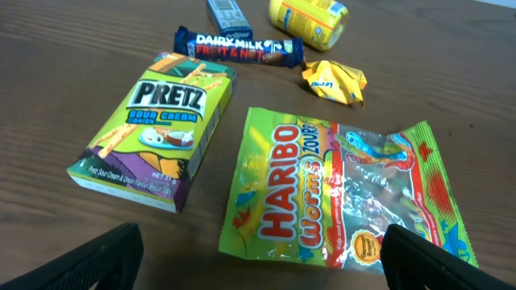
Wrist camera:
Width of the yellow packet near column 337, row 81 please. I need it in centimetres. 4
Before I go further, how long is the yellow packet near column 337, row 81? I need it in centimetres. 6
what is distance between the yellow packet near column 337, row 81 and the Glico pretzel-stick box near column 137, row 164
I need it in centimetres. 21
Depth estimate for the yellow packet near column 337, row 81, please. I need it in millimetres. 277
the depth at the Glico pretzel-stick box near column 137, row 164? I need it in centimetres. 18
